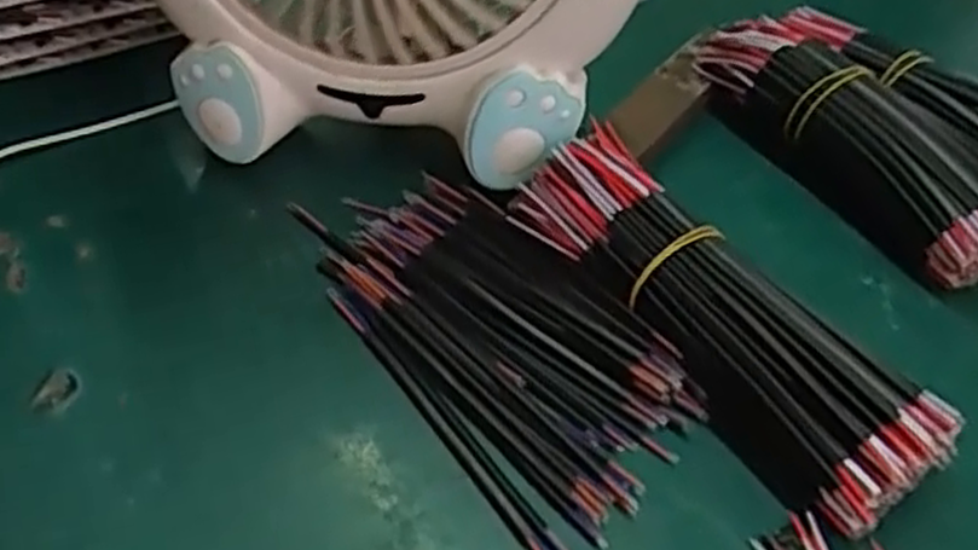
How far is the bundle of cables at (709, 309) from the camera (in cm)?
36.1
